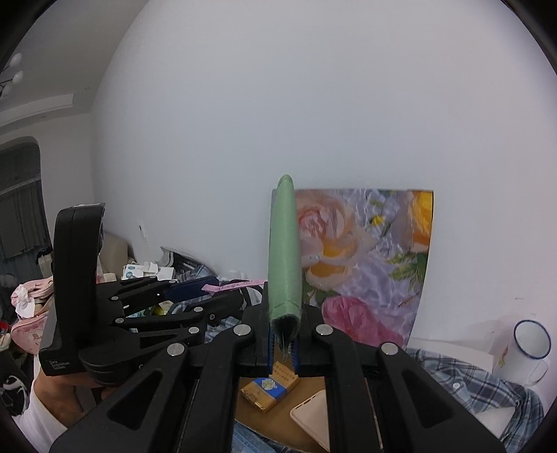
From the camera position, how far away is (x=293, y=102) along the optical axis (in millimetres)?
351

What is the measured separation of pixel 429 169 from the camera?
0.257 metres

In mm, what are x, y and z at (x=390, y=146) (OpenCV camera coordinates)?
(176, -135, 284)

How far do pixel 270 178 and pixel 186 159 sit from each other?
1.039 feet

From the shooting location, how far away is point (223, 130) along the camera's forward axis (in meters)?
0.465

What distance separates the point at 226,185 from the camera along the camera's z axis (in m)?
0.505

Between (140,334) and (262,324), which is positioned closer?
(262,324)

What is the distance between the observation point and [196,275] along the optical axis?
1.796 feet

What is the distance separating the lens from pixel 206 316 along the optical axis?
0.145 metres

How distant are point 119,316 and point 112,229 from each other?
70.70 inches

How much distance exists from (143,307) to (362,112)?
394 mm

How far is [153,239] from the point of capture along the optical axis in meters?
0.860

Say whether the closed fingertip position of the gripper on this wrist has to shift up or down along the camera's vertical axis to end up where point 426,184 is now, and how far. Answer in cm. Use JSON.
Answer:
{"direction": "up", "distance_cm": 11.1}

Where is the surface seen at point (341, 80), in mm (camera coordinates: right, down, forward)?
(109, -262, 290)

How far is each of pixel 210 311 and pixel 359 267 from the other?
24.7 centimetres

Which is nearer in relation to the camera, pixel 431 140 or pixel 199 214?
pixel 431 140

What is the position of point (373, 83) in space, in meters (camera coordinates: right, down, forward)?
(0.156, -0.245, 0.263)

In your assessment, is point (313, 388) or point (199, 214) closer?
point (313, 388)

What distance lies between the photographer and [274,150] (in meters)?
0.405

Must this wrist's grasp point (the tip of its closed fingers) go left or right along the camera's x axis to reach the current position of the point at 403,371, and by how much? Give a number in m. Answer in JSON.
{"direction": "right", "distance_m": 0.039}

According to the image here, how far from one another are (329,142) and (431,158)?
0.175 metres

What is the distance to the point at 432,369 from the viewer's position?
0.219m

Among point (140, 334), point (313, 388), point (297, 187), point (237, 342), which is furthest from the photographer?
point (297, 187)

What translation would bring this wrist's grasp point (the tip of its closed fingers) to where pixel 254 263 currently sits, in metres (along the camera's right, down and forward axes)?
(-0.059, 0.038, 0.388)

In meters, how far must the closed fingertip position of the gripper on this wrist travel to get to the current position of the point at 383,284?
0.236

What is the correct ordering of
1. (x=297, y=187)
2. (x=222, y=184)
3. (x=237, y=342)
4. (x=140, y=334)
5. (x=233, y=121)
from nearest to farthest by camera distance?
(x=237, y=342), (x=140, y=334), (x=297, y=187), (x=233, y=121), (x=222, y=184)

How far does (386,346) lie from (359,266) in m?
0.274
